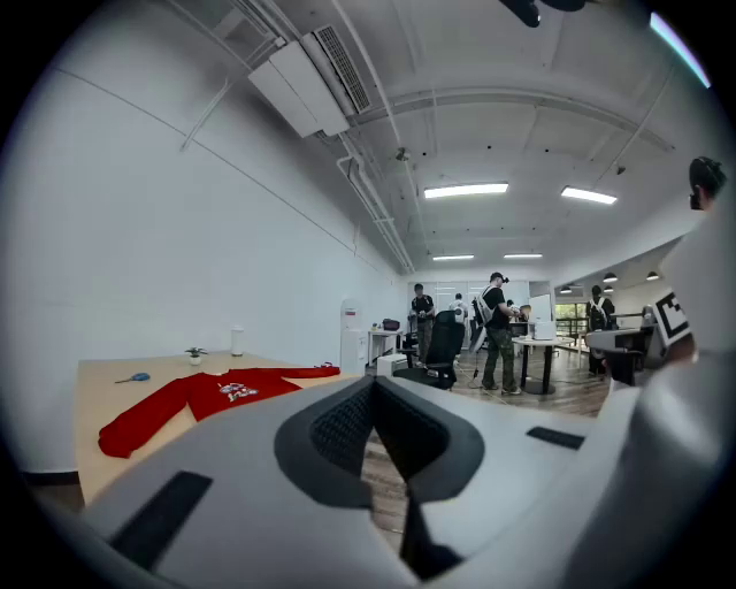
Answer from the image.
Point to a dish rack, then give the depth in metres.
I'd need a view that shows the dish rack, and this one doesn't.
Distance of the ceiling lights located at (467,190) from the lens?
2.04 metres.
